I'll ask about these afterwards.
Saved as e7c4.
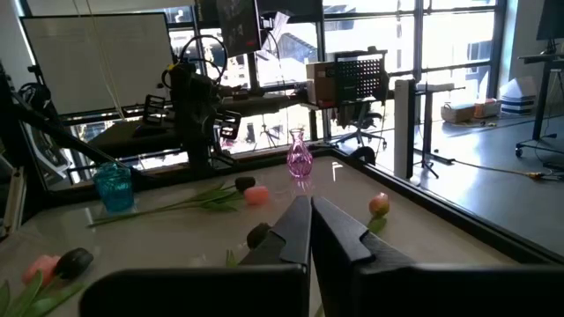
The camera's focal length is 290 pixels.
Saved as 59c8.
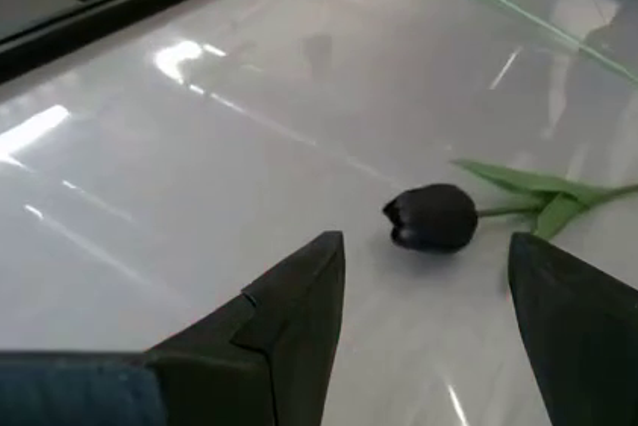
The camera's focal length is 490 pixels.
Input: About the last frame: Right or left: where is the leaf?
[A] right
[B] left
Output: [A] right
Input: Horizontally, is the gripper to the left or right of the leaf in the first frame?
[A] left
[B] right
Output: [B] right
